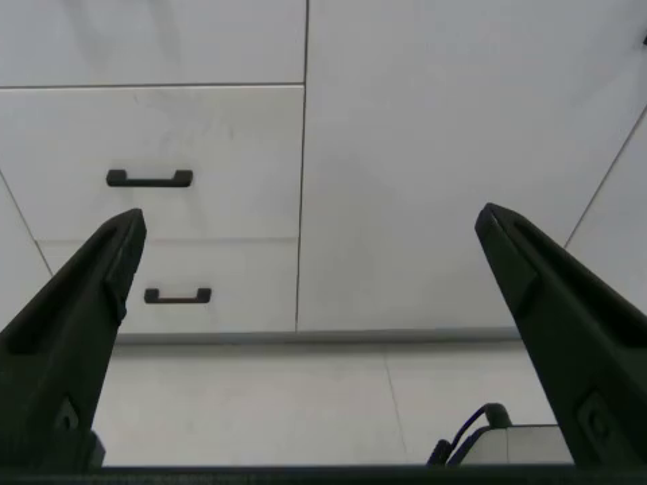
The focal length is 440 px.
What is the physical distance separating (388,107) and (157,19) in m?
0.259

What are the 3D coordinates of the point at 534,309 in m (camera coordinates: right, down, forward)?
(0.051, 0.016, 0.111)

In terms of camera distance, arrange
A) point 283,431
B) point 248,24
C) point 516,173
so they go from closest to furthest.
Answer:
point 248,24 < point 516,173 < point 283,431

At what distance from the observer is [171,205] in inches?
21.82

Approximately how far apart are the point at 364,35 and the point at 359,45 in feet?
0.033

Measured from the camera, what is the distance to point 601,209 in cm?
63.9

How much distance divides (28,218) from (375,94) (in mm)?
464

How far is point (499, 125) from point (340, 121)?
0.188 meters

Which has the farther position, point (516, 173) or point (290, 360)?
point (290, 360)

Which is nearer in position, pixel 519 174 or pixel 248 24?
pixel 248 24

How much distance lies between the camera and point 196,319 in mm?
703

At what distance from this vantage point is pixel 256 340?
82.2 centimetres

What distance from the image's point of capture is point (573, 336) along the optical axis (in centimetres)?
9.7

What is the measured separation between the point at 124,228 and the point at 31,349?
0.139ft

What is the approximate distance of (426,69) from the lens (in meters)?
0.481

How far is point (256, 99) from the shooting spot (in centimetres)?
47.9

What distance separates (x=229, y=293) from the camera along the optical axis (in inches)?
26.37

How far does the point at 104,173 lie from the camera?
0.514 metres

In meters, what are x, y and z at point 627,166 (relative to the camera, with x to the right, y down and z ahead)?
(0.385, -0.097, 0.596)

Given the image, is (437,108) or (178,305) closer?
(437,108)

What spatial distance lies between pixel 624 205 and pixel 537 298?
25.26 inches

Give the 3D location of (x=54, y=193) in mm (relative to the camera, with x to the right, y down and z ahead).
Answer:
(-338, -62, 524)

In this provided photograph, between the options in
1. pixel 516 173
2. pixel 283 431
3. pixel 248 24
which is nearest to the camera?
pixel 248 24
